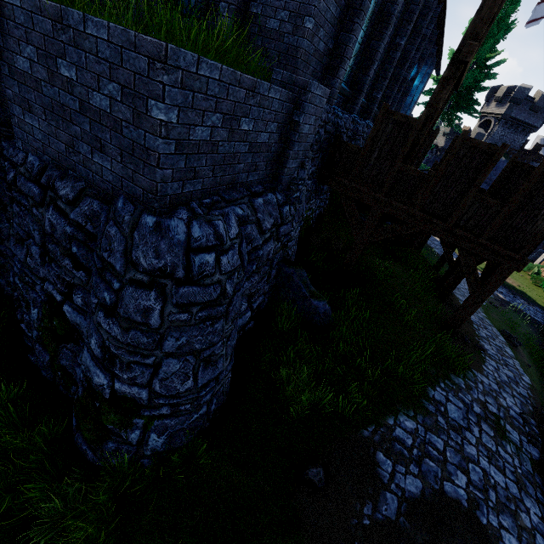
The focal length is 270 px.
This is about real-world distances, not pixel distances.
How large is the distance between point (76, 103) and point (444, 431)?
873 cm

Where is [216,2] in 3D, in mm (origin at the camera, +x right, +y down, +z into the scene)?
(-1358, -6581, 6633)

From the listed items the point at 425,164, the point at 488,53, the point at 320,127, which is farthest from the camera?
the point at 425,164

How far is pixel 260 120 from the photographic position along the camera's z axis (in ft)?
15.8

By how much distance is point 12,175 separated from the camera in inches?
197

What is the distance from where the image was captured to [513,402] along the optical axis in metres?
7.39

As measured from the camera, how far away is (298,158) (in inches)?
253

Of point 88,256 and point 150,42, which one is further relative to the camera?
point 88,256

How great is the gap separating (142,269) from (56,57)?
9.98ft

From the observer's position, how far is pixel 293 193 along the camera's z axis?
6.82 m

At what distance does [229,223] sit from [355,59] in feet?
29.0

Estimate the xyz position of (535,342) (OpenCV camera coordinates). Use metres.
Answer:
(15.60, 4.15, 16.08)

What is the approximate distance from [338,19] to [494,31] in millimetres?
23331

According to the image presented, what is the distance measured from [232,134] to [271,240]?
235 centimetres

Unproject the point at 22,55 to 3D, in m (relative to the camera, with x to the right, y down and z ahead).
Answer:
(-3.62, -3.14, 3.94)

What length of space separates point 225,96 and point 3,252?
599 centimetres

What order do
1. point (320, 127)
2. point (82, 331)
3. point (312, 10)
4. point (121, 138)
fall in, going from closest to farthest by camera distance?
point (121, 138)
point (82, 331)
point (312, 10)
point (320, 127)

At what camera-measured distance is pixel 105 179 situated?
4.06 meters

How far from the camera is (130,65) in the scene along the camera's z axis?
122 inches

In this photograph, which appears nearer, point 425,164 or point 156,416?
point 156,416

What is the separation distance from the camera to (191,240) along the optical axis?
12.4 feet

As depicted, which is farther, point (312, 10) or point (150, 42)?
point (312, 10)

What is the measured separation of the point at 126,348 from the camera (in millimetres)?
3977
